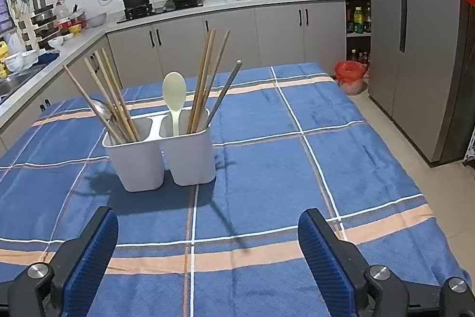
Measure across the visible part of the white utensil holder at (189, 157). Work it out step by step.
Real size ≈ 6.7 cm
Edges: (163, 151), (212, 144)
Size in the image = sqrt((212 - 163)^2 + (151 - 144)^2) = 49 px
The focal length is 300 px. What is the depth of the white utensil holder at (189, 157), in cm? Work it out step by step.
Depth = focal length * real size / size in the image = 300 * 6.7 / 49 = 41.0 cm
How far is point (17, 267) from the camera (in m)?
0.33
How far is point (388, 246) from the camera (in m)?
0.28
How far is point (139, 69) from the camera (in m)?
2.38
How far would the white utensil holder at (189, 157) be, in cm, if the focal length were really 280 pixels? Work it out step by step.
Depth = focal length * real size / size in the image = 280 * 6.7 / 49 = 38.3 cm
